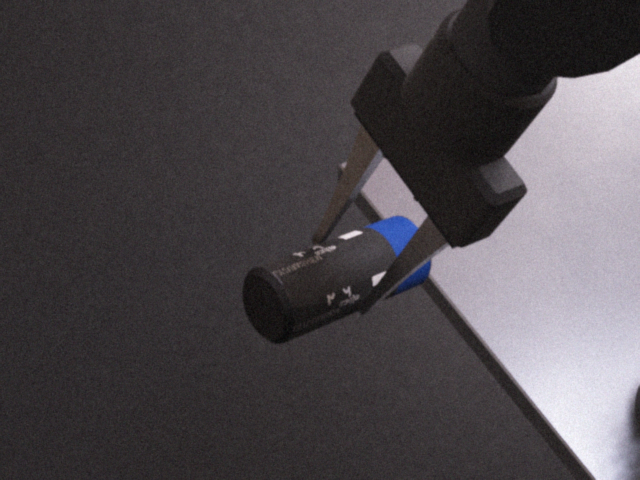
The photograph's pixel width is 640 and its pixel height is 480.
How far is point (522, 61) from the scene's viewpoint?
0.592 meters

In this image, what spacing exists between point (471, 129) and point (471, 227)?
0.065 metres

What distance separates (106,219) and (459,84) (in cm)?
134.0

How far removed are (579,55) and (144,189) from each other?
1.406 m

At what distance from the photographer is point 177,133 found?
199.0 centimetres

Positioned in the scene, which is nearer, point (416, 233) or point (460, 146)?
point (460, 146)

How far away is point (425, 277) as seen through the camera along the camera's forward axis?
835 mm

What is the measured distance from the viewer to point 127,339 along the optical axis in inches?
70.12

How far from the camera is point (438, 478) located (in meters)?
1.675

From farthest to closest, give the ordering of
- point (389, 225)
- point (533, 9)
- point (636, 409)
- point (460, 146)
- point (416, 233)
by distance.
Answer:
1. point (636, 409)
2. point (389, 225)
3. point (416, 233)
4. point (460, 146)
5. point (533, 9)

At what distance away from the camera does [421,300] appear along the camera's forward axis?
1829 millimetres

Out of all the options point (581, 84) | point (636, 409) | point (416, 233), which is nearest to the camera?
point (416, 233)

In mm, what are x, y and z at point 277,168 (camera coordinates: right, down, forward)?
(-70, -119, 1956)

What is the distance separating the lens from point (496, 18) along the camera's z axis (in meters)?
0.568

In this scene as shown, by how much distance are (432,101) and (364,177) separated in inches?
5.00

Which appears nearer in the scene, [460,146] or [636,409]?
[460,146]

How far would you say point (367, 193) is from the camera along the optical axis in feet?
3.455

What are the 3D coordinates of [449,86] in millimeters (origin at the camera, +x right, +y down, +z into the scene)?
(69, -82, 628)

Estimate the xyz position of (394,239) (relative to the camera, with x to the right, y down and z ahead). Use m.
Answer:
(0.051, 0.000, 0.814)

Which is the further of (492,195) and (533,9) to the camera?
(492,195)

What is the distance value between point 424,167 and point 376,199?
0.360 meters

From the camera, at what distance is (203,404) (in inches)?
68.01

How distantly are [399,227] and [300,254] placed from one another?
3.22 inches
